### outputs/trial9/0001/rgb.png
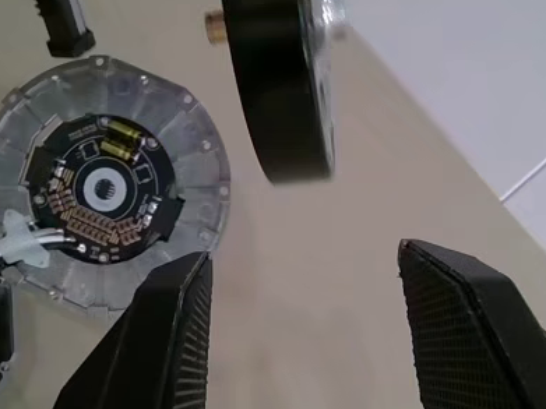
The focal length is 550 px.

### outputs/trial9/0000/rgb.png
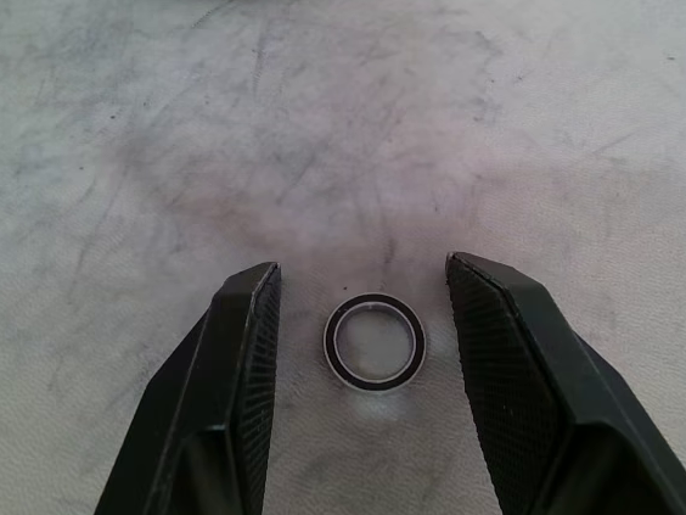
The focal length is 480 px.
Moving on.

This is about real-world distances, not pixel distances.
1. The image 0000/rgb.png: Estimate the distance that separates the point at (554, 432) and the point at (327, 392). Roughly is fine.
0.04 m
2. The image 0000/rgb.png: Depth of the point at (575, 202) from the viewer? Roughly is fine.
0.11 m
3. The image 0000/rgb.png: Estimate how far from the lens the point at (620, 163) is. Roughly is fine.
0.11 m
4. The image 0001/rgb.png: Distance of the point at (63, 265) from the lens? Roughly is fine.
0.18 m
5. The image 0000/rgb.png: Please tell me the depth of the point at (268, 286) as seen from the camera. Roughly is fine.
0.10 m
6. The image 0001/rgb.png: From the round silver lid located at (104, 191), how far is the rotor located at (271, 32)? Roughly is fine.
0.10 m
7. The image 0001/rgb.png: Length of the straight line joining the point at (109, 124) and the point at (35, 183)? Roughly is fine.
0.03 m
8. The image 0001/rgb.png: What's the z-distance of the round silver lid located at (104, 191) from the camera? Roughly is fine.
0.18 m
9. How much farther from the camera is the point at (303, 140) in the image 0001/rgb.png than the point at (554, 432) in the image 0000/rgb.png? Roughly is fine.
0.06 m
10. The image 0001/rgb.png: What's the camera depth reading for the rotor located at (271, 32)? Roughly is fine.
0.10 m
